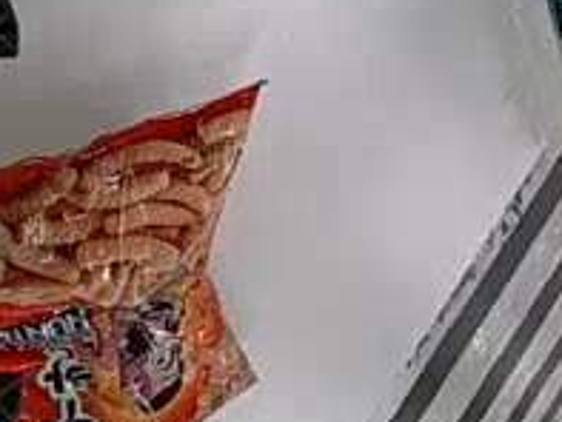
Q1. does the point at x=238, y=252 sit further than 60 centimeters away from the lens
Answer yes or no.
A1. No

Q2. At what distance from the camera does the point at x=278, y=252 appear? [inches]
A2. 16.7 inches or so.

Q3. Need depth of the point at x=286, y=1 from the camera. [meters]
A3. Close to 0.337 meters.

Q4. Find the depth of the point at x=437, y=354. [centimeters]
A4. About 284.0 centimeters from the camera.

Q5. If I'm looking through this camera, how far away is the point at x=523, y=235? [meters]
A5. 2.988 meters, roughly.

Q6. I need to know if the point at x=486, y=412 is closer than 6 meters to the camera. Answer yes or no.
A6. Yes

